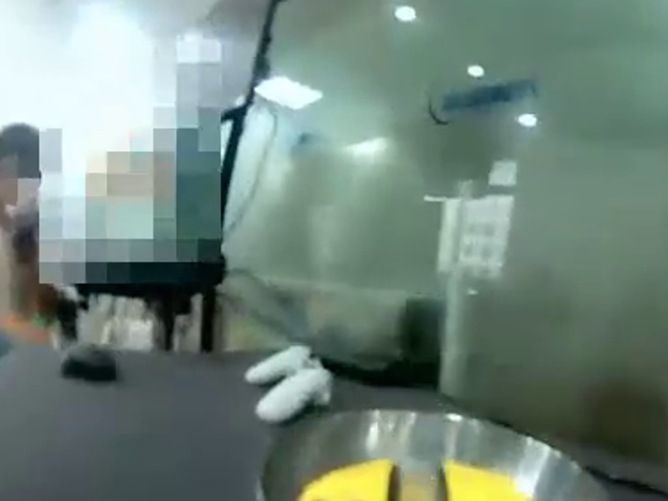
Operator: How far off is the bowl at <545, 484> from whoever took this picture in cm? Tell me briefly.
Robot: Estimated at 18.7 cm.
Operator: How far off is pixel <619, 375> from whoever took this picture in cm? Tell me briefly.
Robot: Estimated at 36.5 cm.
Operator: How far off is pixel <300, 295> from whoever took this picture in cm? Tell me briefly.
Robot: Estimated at 104.7 cm.
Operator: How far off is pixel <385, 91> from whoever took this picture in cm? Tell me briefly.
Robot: Estimated at 83.5 cm.
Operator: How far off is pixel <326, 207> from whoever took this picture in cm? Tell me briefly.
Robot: Estimated at 97.4 cm.
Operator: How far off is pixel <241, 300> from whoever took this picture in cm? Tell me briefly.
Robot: Estimated at 134.5 cm.
